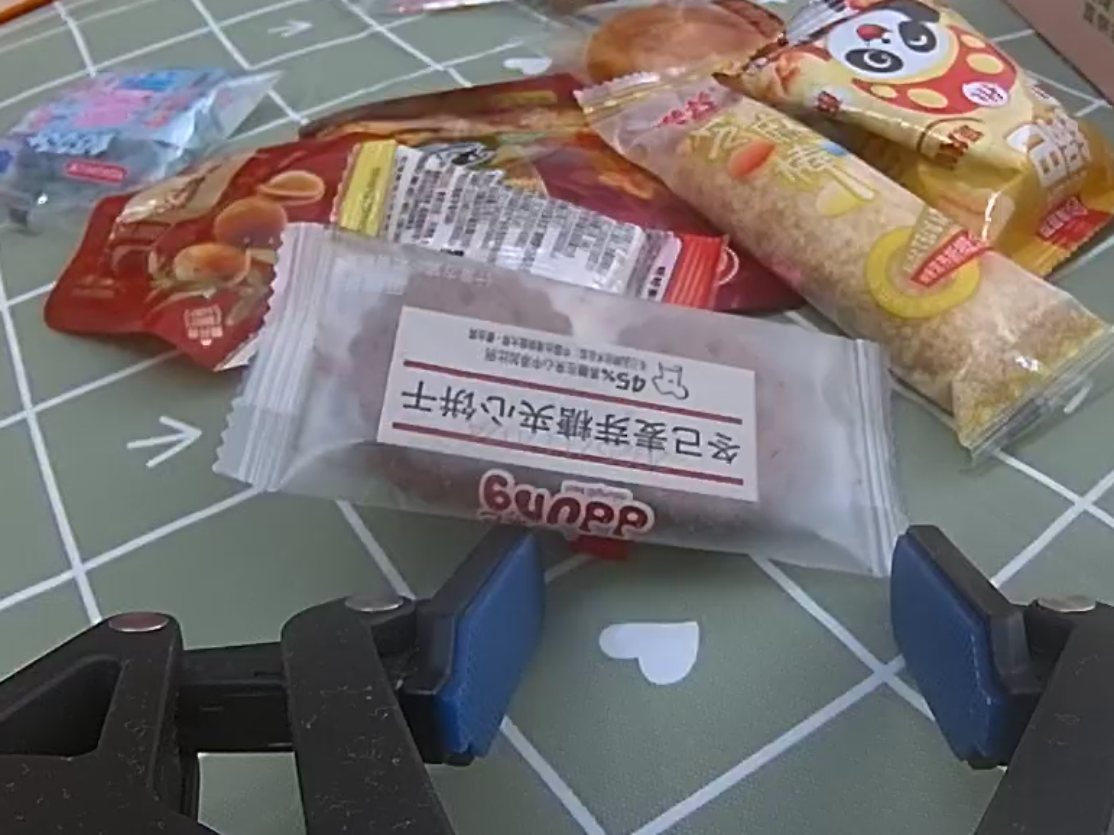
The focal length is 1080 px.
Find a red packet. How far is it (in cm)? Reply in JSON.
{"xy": [204, 256], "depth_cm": 21.7}
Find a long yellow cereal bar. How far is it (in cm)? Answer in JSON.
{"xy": [840, 256], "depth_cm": 21.2}
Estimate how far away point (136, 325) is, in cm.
20.2
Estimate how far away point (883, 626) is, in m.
0.160
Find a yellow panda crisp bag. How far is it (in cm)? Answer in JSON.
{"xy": [941, 97], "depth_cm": 25.0}
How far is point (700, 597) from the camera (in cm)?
16.5
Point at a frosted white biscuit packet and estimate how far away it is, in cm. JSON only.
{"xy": [565, 408], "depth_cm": 16.2}
